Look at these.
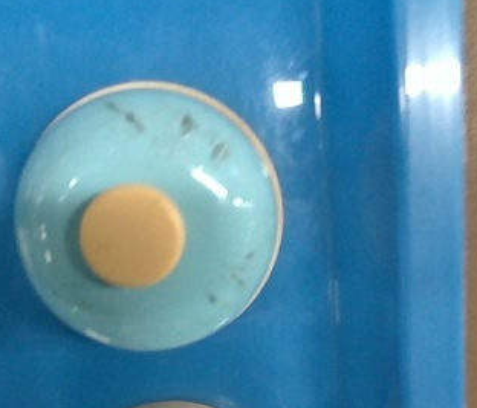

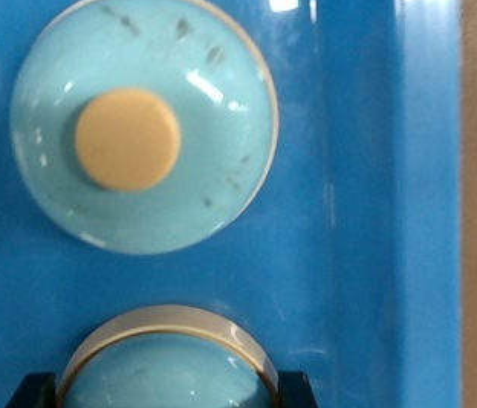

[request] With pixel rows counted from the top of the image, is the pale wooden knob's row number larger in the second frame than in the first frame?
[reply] no
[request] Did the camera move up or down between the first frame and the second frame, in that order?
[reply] down
